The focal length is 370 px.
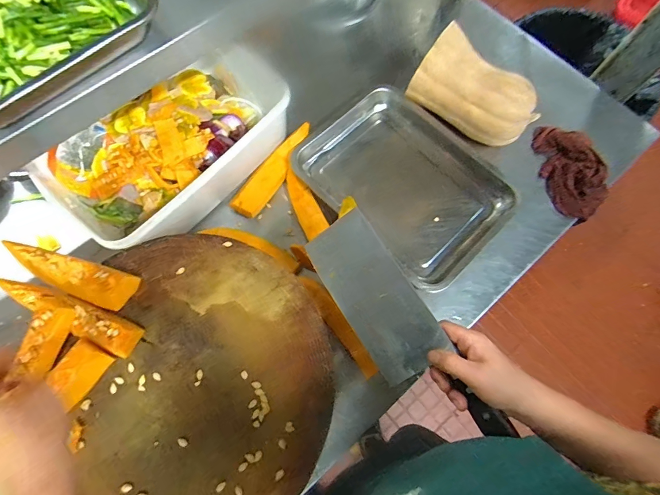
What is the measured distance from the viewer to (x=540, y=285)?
1.585 metres

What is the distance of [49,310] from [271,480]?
1.116ft

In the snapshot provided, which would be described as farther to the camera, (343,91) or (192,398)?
(343,91)

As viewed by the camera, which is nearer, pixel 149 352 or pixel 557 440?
pixel 557 440

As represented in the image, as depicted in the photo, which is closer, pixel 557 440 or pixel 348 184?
pixel 557 440

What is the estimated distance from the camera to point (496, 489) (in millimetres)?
264

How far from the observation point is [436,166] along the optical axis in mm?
706

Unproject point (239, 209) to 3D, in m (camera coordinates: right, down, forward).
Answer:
(-0.155, -0.065, 0.628)

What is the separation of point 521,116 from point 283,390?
1.913 feet

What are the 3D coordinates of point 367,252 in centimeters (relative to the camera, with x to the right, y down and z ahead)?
(4.7, 0.6, 45.4)

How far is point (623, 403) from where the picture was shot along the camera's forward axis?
4.799 feet

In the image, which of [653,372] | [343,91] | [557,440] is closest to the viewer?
[557,440]

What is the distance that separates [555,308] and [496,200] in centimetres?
114.0

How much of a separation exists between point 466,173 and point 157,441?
644mm

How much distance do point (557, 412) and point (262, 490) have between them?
0.339 metres

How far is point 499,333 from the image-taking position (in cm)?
154.5

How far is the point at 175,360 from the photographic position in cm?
48.4

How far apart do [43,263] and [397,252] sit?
533mm

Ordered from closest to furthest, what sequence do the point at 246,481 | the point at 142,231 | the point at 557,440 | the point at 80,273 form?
the point at 557,440
the point at 246,481
the point at 80,273
the point at 142,231

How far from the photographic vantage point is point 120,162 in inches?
22.92

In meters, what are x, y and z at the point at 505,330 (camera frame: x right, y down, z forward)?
(0.741, 0.349, 1.540)

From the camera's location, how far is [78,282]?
0.482 metres

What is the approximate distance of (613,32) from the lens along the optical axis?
1.384 m
